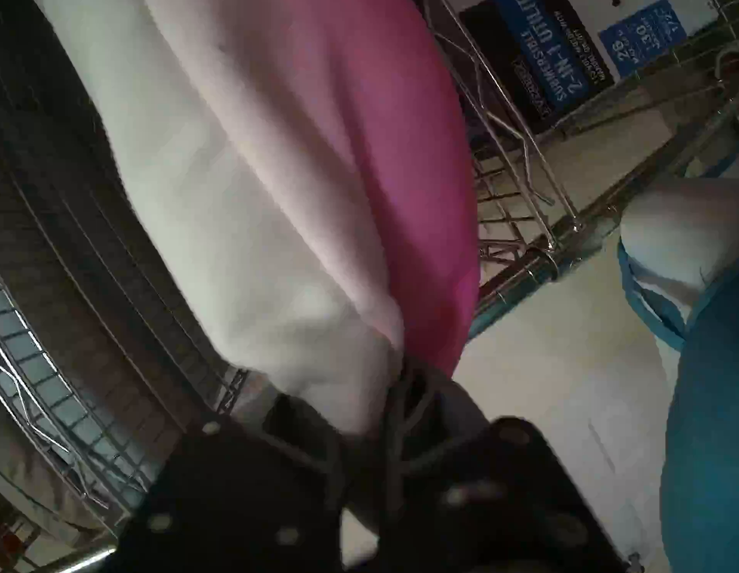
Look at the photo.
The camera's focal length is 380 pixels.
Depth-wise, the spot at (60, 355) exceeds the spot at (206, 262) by 178 millimeters.
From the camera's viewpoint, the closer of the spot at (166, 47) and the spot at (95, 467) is the spot at (166, 47).
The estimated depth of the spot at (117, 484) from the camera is 254 millimeters.
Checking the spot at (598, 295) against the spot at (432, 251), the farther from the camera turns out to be the spot at (598, 295).
